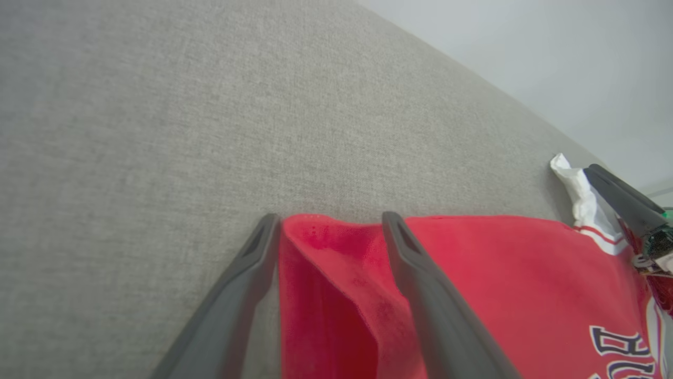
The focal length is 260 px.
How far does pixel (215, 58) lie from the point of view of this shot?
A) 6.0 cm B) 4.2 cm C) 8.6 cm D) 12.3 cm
D)

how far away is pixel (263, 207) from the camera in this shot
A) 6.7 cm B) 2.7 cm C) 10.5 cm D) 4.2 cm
C)

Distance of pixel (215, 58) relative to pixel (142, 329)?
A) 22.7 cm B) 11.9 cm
B)

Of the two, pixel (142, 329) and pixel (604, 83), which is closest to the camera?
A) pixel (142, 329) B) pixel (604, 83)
A)

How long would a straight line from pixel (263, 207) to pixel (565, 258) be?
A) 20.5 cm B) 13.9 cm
A)

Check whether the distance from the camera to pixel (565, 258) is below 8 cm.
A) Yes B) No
B)

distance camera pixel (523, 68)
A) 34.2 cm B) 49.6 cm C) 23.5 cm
B)

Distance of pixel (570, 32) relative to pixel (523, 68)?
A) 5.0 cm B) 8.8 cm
B)

